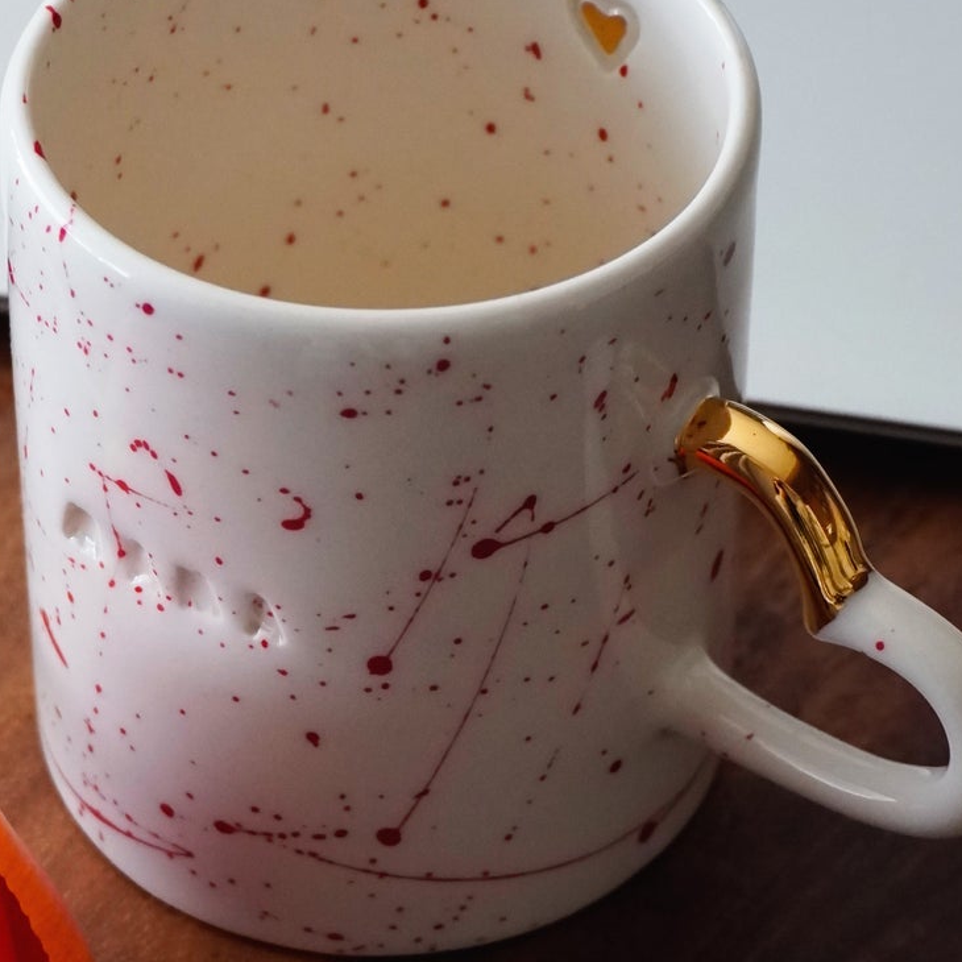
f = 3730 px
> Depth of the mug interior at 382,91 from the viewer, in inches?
17.5 in
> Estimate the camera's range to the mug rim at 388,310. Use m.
0.403 m
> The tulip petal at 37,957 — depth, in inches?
15.3 in
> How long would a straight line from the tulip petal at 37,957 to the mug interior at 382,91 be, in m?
0.120 m
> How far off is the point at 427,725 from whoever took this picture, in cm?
40.2 cm
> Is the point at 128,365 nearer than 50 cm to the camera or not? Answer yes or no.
yes
